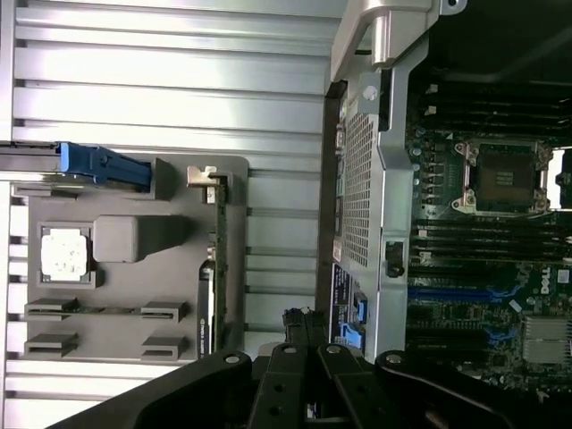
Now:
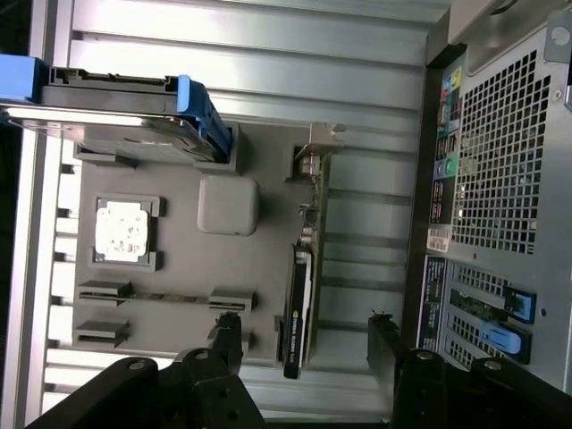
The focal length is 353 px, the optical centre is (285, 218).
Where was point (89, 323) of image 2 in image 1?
[42, 335]
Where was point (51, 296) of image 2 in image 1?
[8, 313]
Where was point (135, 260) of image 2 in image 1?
[77, 279]
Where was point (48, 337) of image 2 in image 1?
[7, 350]
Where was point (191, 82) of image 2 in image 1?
[72, 147]
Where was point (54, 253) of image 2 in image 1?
[9, 276]
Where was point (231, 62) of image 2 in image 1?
[156, 100]
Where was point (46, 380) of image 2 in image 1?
[7, 388]
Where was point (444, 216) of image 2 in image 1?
[340, 230]
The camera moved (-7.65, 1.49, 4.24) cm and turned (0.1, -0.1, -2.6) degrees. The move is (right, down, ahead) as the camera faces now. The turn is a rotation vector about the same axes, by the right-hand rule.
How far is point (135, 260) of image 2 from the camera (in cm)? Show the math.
In image 1: (77, 279)
Lens distortion: small
Corrected for the turn = (77, 279) rotated by (-0.1, 0.1, 2.6) degrees = (75, 270)
Parallax in x = 75 - 135 = -60 px
Pixels from centre = 75 - 285 = -210 px
Depth = (focal length * move right - pixels from centre * move ahead) / parallax = (353 * (-7.65) - (-210) * 4.24) / (-60) = (-2700.45 - (-890.4)) / (-60) = -1810.05 / (-60) = 30.2 cm
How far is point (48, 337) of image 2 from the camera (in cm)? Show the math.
In image 1: (7, 350)
Lens distortion: small
Corrected for the turn = (7, 350) rotated by (-0.1, 0.1, 2.6) degrees = (2, 338)
Parallax in x = 2 - 48 = -46 px
Pixels from centre = 2 - 285 = -283 px
Depth = (focal length * move right - pixels from centre * move ahead) / parallax = (353 * (-7.65) - (-283) * 4.24) / (-46) = (-2700.45 - (-1199.92)) / (-46) = -1500.53 / (-46) = 32.6 cm
